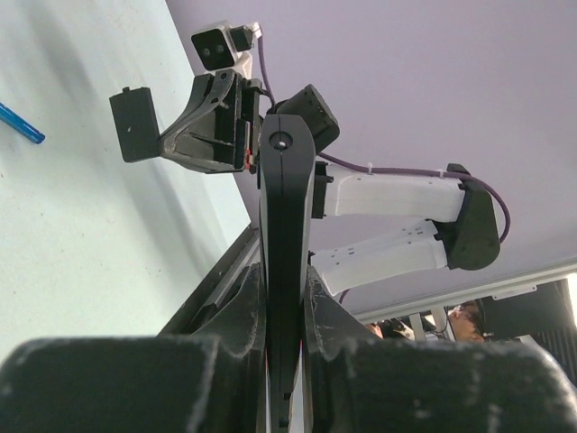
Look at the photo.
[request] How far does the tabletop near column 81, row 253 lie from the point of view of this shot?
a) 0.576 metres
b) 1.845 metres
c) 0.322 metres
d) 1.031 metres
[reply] c
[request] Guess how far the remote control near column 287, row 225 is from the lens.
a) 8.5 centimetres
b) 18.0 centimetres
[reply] a
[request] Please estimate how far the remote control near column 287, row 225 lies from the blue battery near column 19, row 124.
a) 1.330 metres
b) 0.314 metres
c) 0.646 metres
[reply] b
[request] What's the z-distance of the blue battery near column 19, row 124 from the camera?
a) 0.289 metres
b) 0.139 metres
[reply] a
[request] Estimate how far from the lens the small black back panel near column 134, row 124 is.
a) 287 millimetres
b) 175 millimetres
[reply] a
